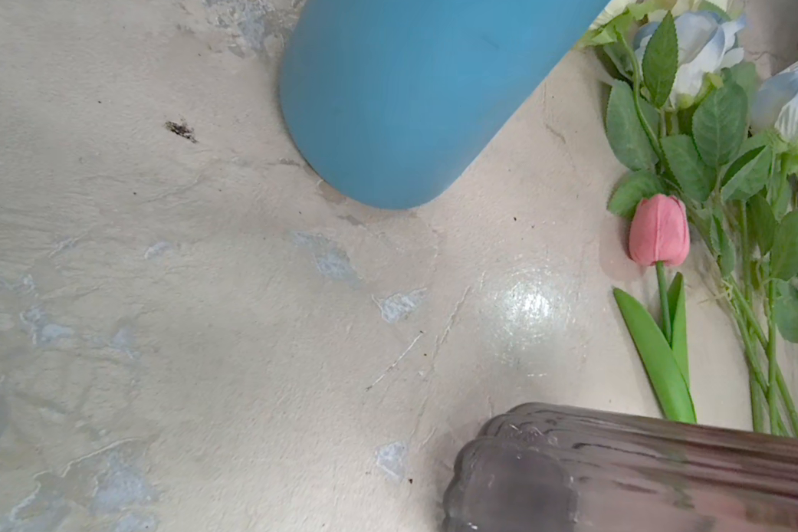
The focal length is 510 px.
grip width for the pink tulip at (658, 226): 3 cm.
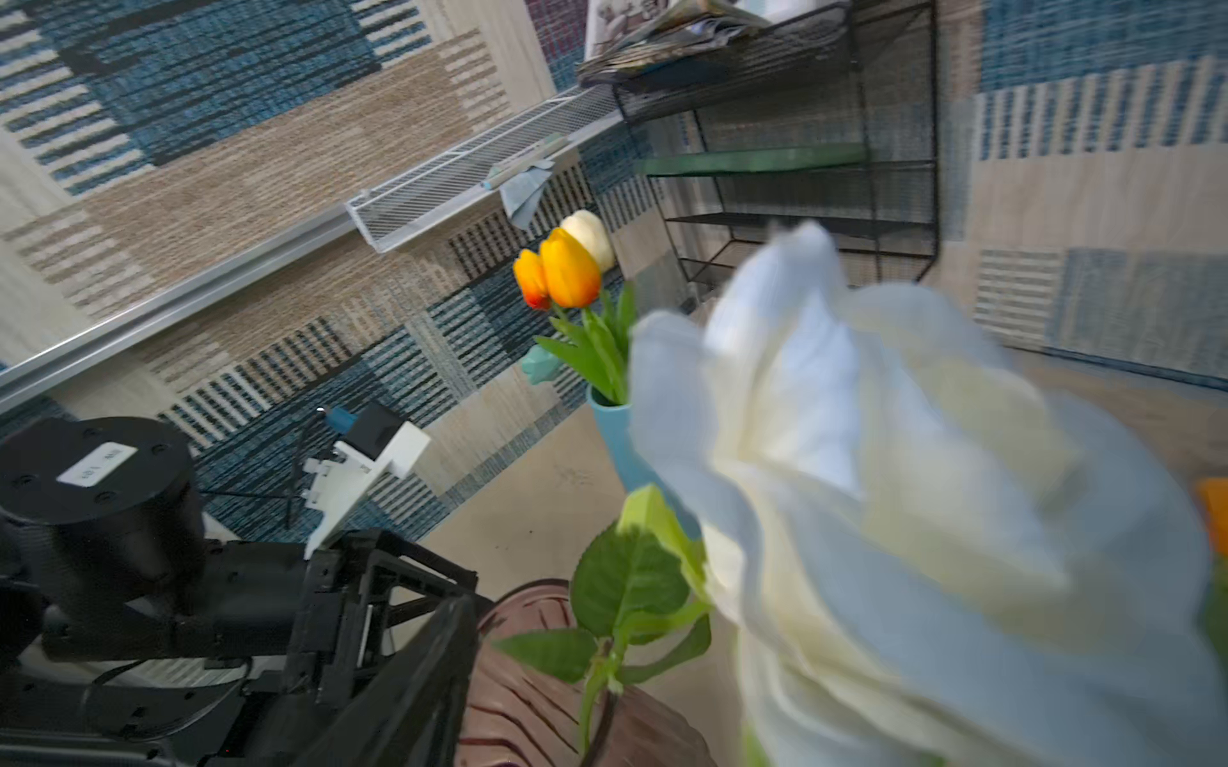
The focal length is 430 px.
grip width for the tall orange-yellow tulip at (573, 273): 3 cm.
